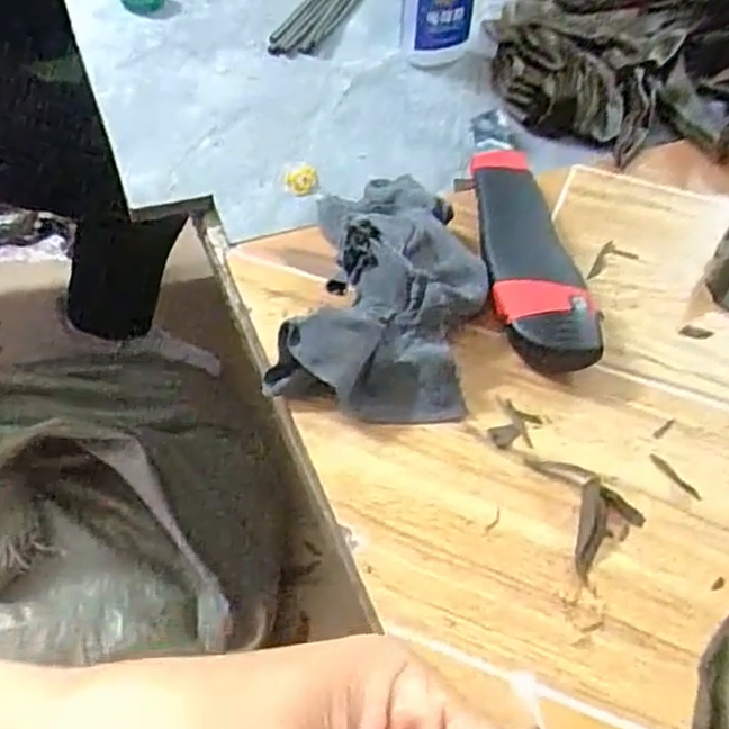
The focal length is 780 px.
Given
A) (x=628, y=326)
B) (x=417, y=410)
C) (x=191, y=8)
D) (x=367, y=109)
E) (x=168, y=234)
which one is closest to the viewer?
(x=417, y=410)

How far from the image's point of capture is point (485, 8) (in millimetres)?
539

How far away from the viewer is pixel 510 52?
467 millimetres

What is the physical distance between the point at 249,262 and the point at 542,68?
0.696 ft

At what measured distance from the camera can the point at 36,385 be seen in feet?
3.027

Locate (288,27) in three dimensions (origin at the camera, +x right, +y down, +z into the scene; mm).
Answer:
(-49, -219, 504)

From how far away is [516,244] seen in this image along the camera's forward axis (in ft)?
1.137

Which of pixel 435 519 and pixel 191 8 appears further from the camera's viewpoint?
pixel 191 8

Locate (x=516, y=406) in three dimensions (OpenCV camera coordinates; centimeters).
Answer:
(6.2, 1.7, 31.5)

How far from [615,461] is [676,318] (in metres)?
0.087

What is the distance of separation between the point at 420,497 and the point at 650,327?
5.43 inches

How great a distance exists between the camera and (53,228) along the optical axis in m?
1.337

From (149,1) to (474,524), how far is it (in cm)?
43.1

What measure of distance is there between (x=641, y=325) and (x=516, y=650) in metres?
0.162

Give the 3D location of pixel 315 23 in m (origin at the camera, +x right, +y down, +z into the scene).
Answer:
(-0.032, -0.225, 0.510)

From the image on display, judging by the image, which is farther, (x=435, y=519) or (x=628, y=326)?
(x=628, y=326)

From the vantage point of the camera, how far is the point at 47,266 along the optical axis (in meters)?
1.337

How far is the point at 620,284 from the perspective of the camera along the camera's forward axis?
36.1 cm

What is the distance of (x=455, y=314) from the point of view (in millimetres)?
324

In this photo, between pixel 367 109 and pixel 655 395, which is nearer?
pixel 655 395

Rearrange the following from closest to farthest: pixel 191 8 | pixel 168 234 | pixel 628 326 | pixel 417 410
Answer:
pixel 417 410 < pixel 628 326 < pixel 191 8 < pixel 168 234

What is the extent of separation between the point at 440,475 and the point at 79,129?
0.718 metres

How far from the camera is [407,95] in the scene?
1.521 ft
